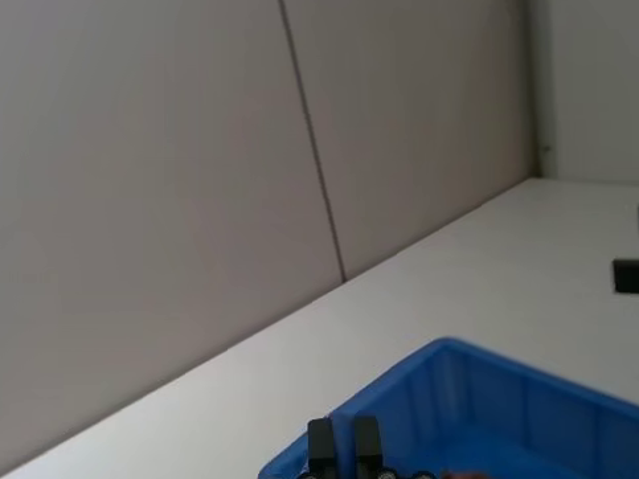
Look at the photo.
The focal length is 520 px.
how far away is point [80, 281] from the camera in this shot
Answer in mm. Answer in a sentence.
The distance from the camera to point [80, 281] comes out to 466 millimetres.
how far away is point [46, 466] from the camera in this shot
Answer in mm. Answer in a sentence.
The distance from the camera to point [46, 466] comes out to 437 millimetres.
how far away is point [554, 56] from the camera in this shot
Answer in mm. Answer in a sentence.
The distance from the camera to point [554, 56] comes out to 756 millimetres.
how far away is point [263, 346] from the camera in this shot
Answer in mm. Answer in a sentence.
The distance from the camera to point [263, 346] comes out to 554 millimetres.
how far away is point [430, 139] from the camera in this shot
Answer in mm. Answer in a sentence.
The distance from the camera to point [430, 139] comes out to 723 millimetres.
